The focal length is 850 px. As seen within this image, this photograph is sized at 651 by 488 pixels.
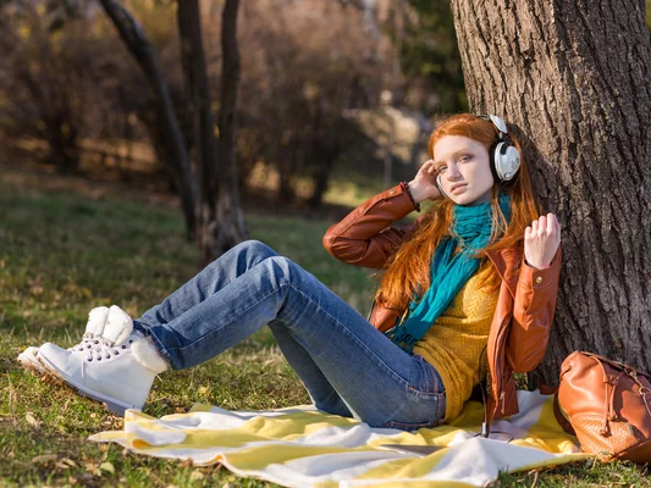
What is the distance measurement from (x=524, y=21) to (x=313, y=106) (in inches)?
499

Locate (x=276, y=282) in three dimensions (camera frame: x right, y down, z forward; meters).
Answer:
(-0.19, 0.15, 3.29)

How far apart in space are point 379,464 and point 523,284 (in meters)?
0.89

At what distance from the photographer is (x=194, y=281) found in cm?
356

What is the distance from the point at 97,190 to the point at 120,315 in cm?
1119

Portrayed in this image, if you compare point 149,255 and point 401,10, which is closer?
point 149,255

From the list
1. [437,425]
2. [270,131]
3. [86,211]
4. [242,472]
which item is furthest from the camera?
[270,131]

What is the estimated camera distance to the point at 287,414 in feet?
12.1

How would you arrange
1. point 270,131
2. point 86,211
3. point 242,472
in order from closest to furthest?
point 242,472
point 86,211
point 270,131

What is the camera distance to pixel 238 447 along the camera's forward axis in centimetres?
316

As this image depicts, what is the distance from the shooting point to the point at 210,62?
15032 mm

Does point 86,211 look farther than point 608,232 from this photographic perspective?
Yes

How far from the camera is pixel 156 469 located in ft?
9.91

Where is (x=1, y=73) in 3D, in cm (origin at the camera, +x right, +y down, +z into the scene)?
(-546, -287, 1440)

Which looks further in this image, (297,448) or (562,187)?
(562,187)

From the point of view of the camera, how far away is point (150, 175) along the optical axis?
1599cm

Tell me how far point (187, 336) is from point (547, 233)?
1.47m

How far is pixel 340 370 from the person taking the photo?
11.1ft

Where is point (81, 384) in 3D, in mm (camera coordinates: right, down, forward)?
(-968, 559, 3383)

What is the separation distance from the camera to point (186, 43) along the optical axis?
8058 millimetres

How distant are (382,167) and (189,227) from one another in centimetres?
806

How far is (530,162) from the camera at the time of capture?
387 centimetres

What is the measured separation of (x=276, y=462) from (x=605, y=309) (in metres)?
1.69
